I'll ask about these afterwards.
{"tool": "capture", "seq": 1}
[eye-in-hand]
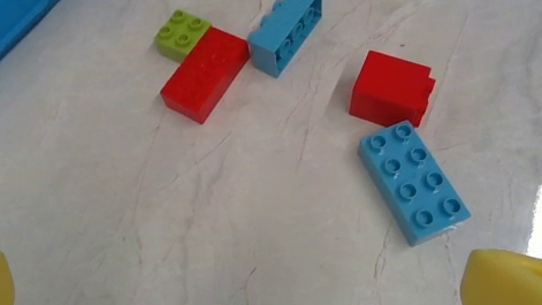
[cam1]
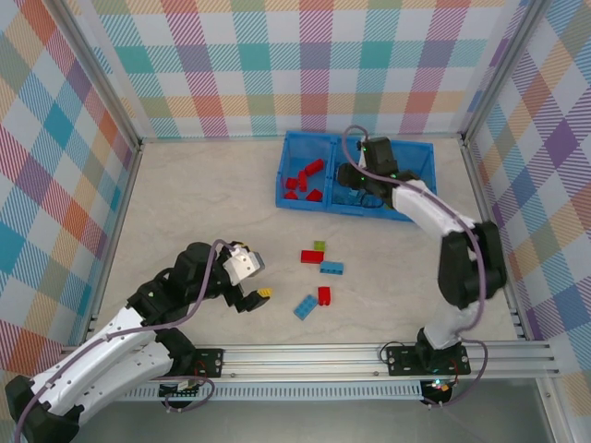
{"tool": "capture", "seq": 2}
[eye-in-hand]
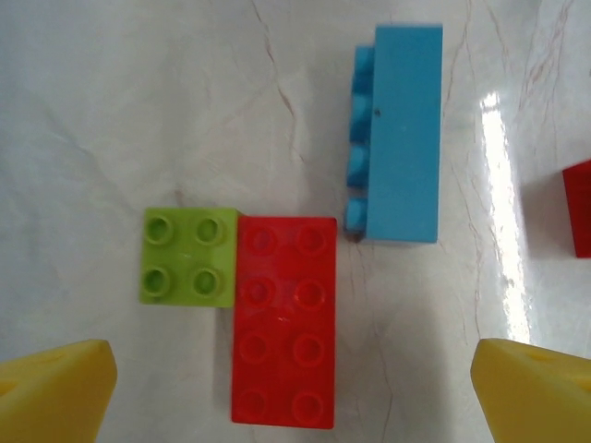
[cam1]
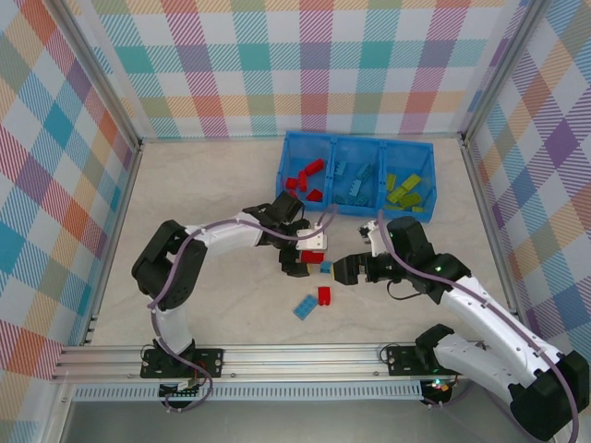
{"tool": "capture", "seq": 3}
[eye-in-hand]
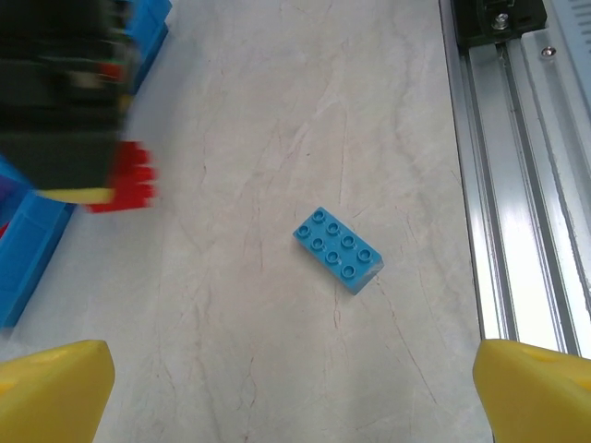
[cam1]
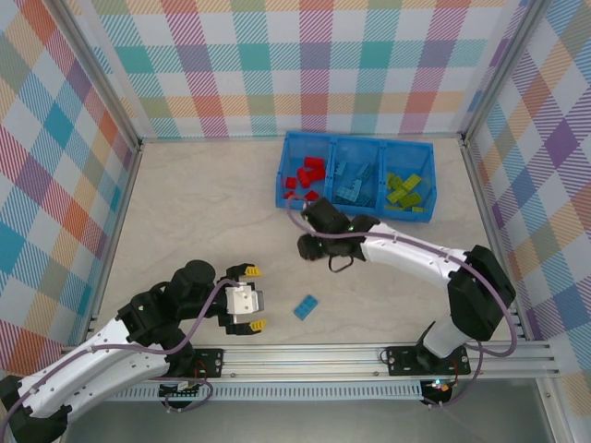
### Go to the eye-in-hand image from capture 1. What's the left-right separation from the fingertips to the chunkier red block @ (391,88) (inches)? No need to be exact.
4 to the right

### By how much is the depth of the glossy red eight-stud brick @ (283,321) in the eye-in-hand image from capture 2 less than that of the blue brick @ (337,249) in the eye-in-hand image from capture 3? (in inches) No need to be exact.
6

